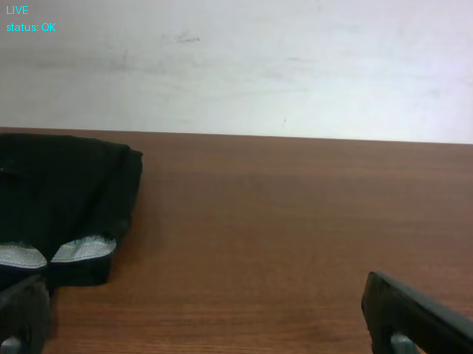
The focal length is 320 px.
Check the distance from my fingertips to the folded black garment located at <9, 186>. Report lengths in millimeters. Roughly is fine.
about 302 millimeters
